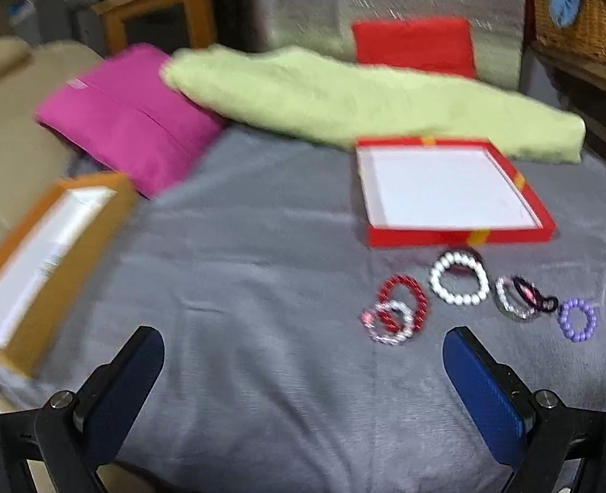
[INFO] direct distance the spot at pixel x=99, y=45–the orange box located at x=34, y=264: 184 in
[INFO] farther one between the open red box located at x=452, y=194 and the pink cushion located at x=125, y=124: the pink cushion
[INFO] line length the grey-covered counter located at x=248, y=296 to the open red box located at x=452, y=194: 13 in
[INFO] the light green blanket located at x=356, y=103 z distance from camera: 23 in
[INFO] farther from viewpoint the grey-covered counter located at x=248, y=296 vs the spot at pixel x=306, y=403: the grey-covered counter located at x=248, y=296
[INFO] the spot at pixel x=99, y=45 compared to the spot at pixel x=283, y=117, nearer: the spot at pixel x=283, y=117
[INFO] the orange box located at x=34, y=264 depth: 15 in
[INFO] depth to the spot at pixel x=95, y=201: 20 in
